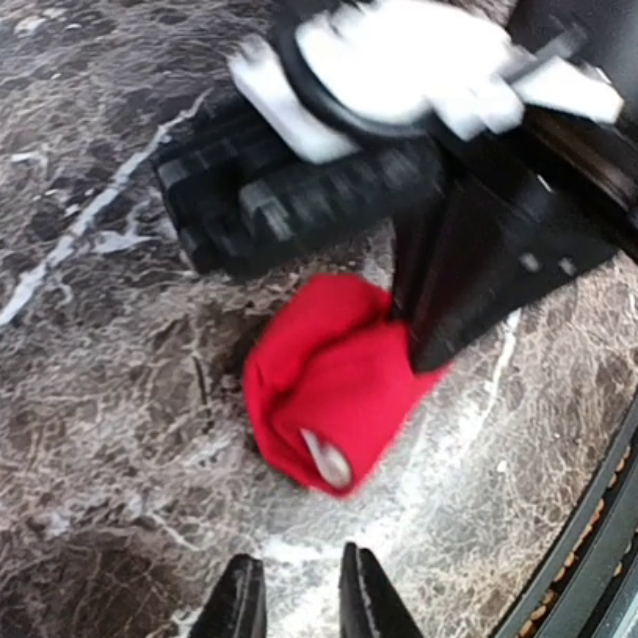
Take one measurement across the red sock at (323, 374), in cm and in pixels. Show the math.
True span ≈ 5.2 cm
Edge pixels: (267, 332), (397, 430)
Span in the image = √((397 − 267)² + (430 − 332)²) = 163 px
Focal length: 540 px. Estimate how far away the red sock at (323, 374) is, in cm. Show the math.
Depth = focal length × true span ÷ span in the image = 540 × 5.2 ÷ 163 = 17.2 cm
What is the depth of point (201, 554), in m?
0.154
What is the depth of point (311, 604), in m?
0.155
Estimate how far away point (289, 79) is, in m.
0.089
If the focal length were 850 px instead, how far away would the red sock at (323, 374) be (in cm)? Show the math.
Depth = focal length × true span ÷ span in the image = 850 × 5.2 ÷ 163 = 27.1 cm
